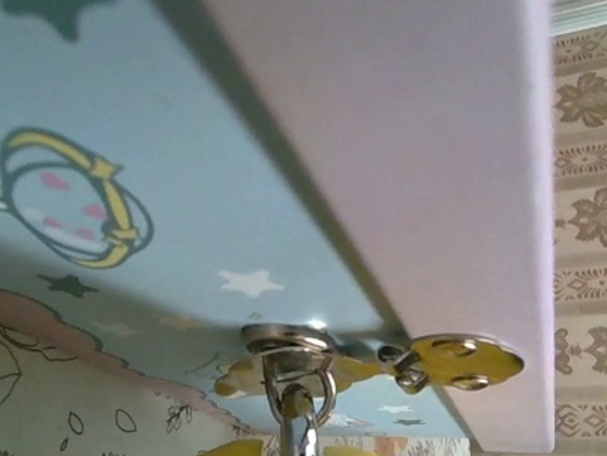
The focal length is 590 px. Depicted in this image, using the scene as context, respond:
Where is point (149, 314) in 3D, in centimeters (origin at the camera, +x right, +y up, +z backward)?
(-2.0, -1.1, -7.4)

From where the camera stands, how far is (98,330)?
0.081 metres

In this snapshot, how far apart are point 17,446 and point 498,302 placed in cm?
7.1

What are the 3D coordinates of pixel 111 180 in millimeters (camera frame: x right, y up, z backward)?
(-16, 4, -49)

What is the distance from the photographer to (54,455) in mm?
90

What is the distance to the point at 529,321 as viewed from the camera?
0.230ft

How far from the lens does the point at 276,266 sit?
60mm

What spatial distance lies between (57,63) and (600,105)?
0.744 m

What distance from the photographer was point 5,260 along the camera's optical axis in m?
0.063

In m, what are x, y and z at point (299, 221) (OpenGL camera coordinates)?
(0.000, 0.001, -0.053)

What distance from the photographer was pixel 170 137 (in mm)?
44

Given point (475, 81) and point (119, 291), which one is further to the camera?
point (119, 291)

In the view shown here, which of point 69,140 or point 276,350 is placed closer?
point 69,140

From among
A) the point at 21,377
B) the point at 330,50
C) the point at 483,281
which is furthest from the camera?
the point at 21,377

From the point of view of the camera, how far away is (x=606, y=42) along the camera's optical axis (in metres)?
0.699

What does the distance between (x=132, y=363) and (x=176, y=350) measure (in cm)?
1.3

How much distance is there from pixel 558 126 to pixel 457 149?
0.716 metres

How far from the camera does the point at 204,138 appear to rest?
0.044 m

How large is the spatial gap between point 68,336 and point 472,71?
7.2cm

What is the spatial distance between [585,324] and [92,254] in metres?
0.652

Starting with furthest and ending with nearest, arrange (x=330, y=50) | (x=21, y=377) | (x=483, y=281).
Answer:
(x=21, y=377) > (x=483, y=281) > (x=330, y=50)

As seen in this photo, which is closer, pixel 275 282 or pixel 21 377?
pixel 275 282

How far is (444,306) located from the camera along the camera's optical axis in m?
0.068
